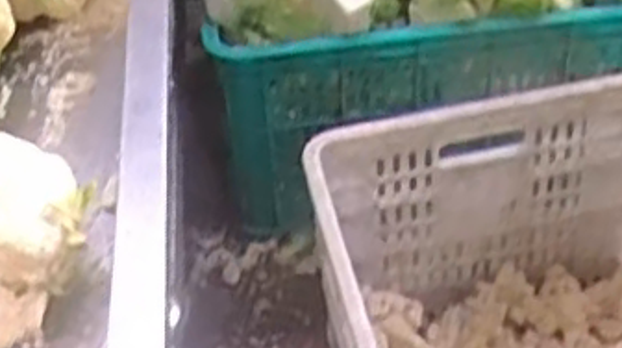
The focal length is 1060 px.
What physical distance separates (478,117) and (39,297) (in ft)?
1.575

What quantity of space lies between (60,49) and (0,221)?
320mm

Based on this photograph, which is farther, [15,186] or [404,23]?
[404,23]

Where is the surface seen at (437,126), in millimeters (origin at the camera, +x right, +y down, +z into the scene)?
(117, -44, 980)

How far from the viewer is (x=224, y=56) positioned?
1.086m

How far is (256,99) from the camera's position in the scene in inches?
43.88

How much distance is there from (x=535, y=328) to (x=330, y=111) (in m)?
0.307

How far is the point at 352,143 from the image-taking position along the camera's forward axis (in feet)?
3.236

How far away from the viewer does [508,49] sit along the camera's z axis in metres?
1.122

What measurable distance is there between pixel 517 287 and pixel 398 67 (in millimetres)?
259

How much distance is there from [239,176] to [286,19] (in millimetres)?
184

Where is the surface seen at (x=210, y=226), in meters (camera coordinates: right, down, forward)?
(-0.116, 0.060, 1.211)

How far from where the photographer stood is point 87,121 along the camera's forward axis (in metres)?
0.821

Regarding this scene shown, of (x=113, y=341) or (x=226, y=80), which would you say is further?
(x=226, y=80)

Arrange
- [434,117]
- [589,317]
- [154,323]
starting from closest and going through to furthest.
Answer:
[154,323]
[434,117]
[589,317]

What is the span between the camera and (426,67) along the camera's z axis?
3.696 feet

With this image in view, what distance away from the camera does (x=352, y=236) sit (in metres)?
1.083

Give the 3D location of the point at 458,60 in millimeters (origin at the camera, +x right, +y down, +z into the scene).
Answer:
(156, -121, 1120)

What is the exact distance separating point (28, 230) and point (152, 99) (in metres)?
0.163

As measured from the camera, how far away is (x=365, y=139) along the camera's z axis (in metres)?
0.985

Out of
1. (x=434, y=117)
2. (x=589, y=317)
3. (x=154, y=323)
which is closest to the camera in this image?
(x=154, y=323)

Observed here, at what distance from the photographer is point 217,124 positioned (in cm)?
118.1
